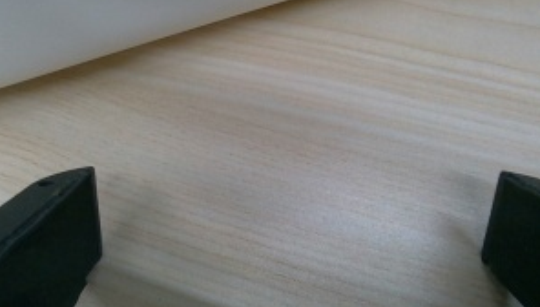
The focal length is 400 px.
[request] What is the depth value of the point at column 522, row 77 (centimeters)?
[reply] 14.5
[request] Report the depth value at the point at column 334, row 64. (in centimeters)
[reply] 14.8
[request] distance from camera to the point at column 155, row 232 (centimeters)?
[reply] 12.3
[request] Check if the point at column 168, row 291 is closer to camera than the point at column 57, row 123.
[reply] Yes.
